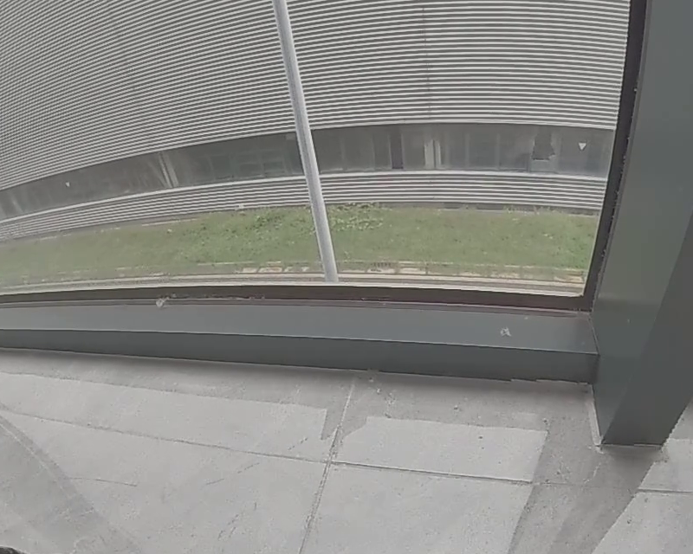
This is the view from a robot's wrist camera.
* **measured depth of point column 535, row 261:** 46.6 cm
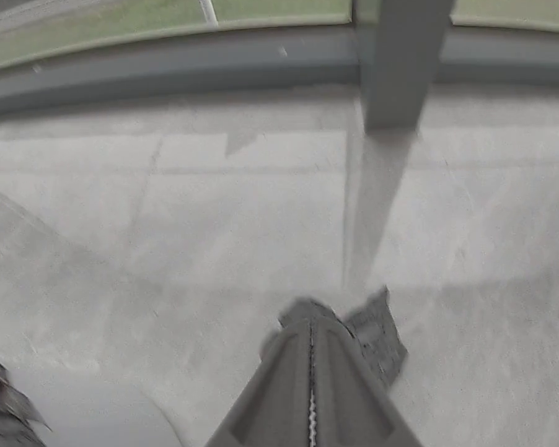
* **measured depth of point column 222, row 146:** 37.6 cm
